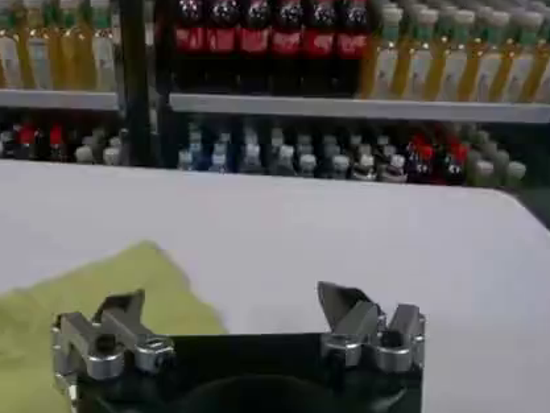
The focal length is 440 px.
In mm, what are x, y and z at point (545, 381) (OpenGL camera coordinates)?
(175, -115, -307)

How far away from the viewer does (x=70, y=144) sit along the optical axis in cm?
107.1

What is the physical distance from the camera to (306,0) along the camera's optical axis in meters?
0.95

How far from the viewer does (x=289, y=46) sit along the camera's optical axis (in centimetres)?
96.2

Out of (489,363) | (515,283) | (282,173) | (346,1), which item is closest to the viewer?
(489,363)

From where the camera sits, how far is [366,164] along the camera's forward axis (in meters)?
1.08

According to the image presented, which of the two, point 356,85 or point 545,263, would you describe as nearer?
point 545,263

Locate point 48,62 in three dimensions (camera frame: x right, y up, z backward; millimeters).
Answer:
(-513, 325, -929)

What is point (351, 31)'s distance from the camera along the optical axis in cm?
96.2

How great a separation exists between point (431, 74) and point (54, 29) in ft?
2.78

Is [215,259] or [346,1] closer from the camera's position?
[215,259]

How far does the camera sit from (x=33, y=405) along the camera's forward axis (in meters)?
0.24

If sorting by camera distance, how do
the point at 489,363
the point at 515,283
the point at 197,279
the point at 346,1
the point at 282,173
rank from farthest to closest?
the point at 282,173 → the point at 346,1 → the point at 515,283 → the point at 197,279 → the point at 489,363

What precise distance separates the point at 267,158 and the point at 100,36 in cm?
47.8

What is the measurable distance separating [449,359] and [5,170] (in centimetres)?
48.4

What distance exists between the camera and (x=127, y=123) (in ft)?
2.96

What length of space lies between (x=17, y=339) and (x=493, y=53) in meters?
1.05

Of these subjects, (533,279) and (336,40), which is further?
(336,40)

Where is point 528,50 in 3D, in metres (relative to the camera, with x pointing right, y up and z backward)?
(0.543, 0.337, -1.007)

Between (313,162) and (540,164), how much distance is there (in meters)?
0.57

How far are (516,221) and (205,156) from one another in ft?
2.56

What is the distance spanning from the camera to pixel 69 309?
0.31m

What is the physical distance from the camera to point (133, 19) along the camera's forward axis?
0.81m
